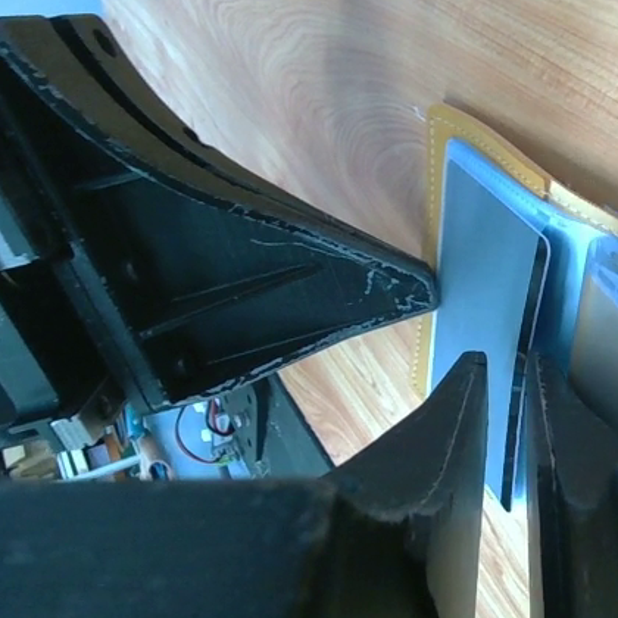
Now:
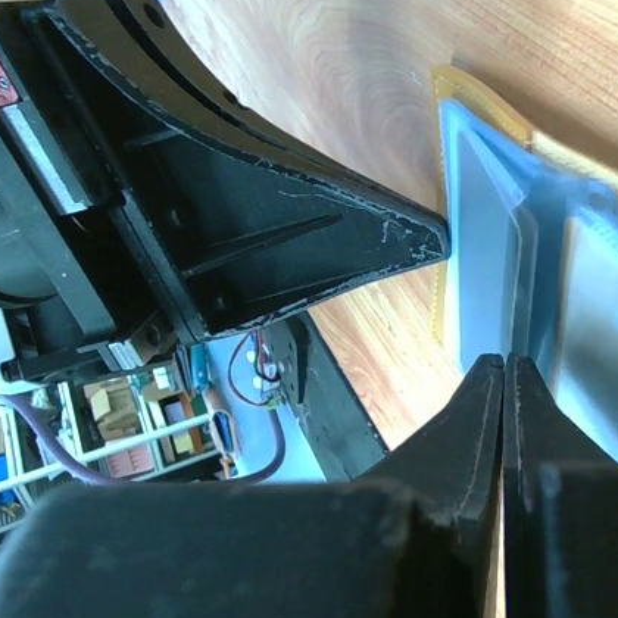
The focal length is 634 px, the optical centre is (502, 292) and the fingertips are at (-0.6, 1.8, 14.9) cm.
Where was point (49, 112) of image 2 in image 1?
out of view
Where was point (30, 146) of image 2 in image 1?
out of view
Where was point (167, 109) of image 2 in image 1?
[129, 149]
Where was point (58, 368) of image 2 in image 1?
out of view
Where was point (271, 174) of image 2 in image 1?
[245, 221]
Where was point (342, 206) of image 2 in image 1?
[322, 255]
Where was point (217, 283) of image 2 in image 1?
[177, 343]
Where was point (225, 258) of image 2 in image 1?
[190, 315]
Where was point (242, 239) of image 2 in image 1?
[207, 293]
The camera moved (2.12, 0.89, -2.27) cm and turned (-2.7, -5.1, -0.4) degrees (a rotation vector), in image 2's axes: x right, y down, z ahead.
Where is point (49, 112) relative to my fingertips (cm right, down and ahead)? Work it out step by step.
Same point in image 1: out of view, so can't triangulate
Depth by eye ≈ 15.3 cm
Right of the camera ≈ -11.1 cm
Down from the camera ≈ -4.4 cm
From the fingertips = (right, down, depth) - fingertips = (-11.1, -4.4, 15.3) - (-0.6, 1.8, 14.9) = (-10.5, -6.2, 0.4) cm
Between the fingers? no
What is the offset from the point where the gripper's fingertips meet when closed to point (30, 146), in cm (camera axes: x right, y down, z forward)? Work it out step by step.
Same point in image 1: out of view, so can't triangulate
Depth by eye ≈ 15.5 cm
Right of the camera ≈ -11.7 cm
Down from the camera ≈ -3.6 cm
From the fingertips = (right, down, depth) - fingertips = (-11.7, -3.6, 15.5) - (-0.6, 1.8, 14.9) = (-11.1, -5.4, 0.6) cm
Between the fingers? no
